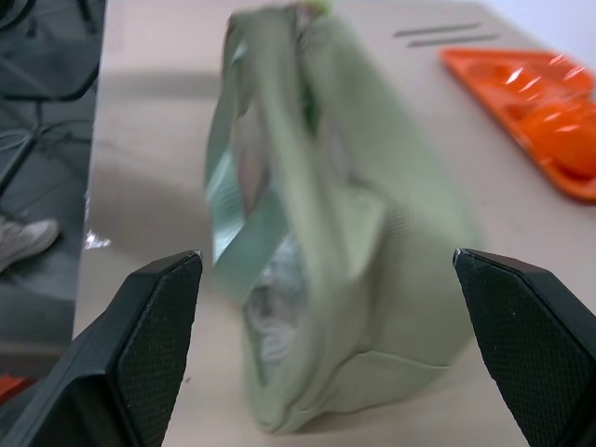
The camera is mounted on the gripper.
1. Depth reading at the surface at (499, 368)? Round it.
Around 8 cm.
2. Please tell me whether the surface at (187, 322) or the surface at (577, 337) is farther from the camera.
The surface at (187, 322).
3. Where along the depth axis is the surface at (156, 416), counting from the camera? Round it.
Around 7 cm.
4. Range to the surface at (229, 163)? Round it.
Around 23 cm.
